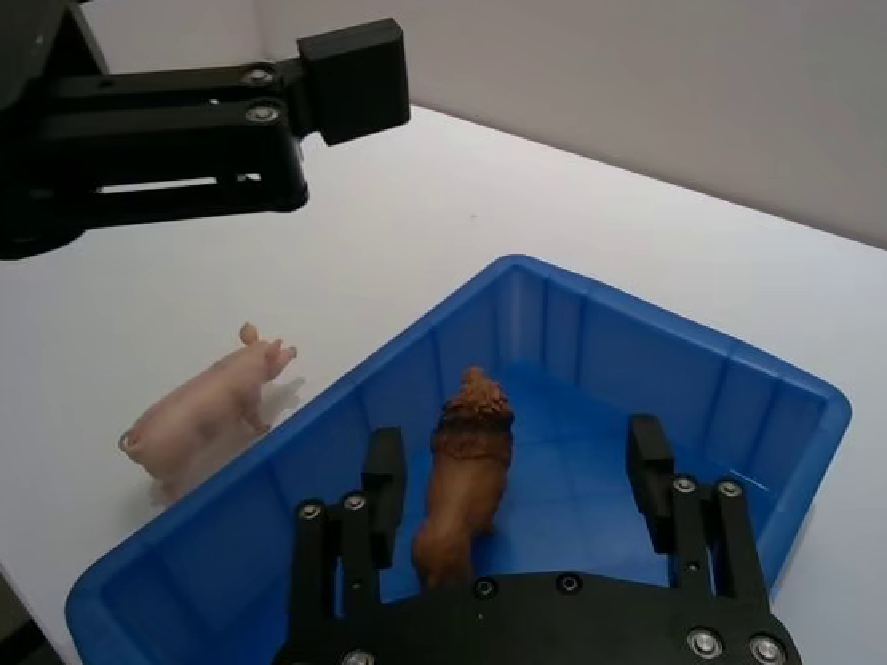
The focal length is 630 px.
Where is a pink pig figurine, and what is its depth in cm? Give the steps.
Position in the image: (182, 424)
Opposite edges: (149, 471), (289, 347)
Size in the image = sqrt((289 - 149)^2 + (471 - 347)^2) = 187 px
Physical size ≈ 8.9 cm
Depth = focal length * physical size / size in the image = 630 * 8.9 / 187 = 30.0 cm
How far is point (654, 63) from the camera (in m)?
0.497
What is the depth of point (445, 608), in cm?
10.7
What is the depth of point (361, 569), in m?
0.131
